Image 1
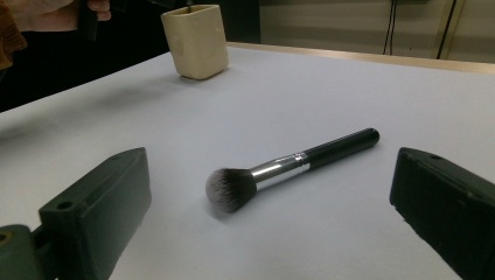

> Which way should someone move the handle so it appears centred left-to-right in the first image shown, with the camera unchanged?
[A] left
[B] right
[A]
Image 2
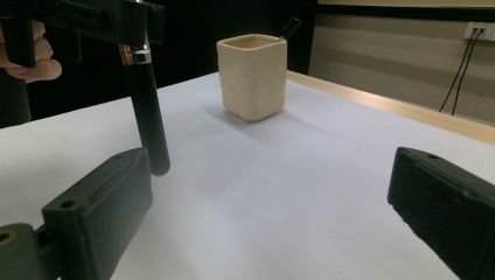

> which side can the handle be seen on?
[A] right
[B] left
[B]
